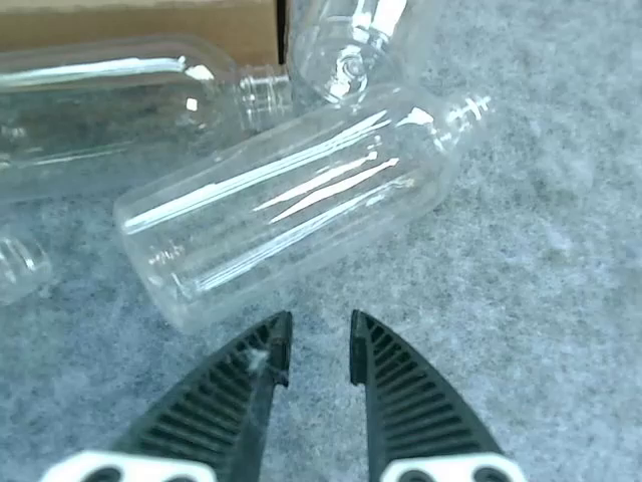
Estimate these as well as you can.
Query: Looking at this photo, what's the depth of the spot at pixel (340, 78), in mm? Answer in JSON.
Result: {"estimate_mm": 164}
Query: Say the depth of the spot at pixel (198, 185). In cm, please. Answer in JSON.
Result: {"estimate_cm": 14.9}
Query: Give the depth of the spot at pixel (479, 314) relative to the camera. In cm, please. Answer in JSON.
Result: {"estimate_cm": 14.4}
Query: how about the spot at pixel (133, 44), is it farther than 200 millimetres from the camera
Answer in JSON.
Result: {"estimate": false}
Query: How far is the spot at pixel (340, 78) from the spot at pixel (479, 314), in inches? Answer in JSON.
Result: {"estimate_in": 3.8}
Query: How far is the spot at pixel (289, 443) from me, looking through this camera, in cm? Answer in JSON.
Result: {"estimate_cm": 13.0}
